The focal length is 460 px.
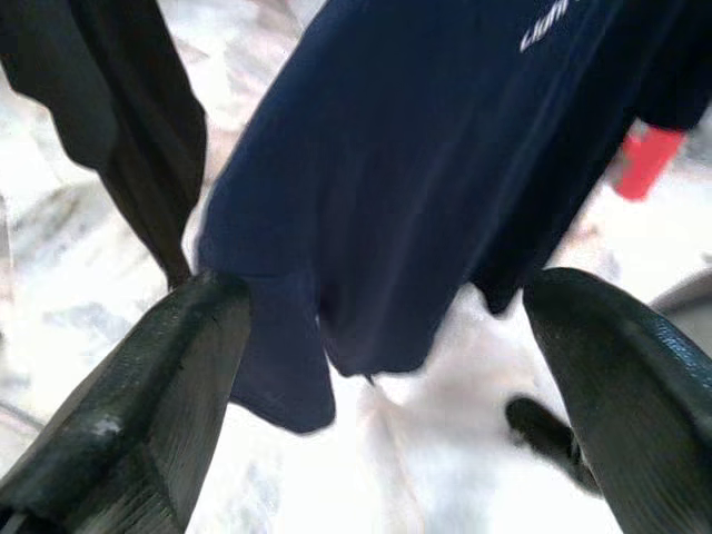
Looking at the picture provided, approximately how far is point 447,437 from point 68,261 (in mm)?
859

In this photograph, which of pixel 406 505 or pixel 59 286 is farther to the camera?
pixel 59 286

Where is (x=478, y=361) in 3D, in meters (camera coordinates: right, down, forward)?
(0.217, 0.173, 0.823)

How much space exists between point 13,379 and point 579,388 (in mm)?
1041

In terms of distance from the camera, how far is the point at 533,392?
2.599 ft

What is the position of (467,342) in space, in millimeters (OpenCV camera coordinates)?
(201, 141, 841)

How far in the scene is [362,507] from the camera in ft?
2.303

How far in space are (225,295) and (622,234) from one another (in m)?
1.039

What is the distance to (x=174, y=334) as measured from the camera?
0.224 ft

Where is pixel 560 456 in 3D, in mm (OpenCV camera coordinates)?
(299, 284, 670)

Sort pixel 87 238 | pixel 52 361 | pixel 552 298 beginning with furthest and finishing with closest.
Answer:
1. pixel 87 238
2. pixel 52 361
3. pixel 552 298

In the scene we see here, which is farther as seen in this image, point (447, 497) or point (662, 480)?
point (447, 497)

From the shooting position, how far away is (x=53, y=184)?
109.3cm

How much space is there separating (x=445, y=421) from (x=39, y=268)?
89.6 cm

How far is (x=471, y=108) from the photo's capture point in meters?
0.194

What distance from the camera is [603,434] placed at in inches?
2.90

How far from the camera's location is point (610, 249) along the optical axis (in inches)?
36.48

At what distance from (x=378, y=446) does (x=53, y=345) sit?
2.141 feet

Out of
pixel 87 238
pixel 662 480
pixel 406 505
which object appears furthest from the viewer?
pixel 87 238

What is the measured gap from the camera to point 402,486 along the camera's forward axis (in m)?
0.715

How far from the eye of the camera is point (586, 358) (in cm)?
8.0

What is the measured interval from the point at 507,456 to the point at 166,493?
0.778 metres

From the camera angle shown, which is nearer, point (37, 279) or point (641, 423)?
point (641, 423)
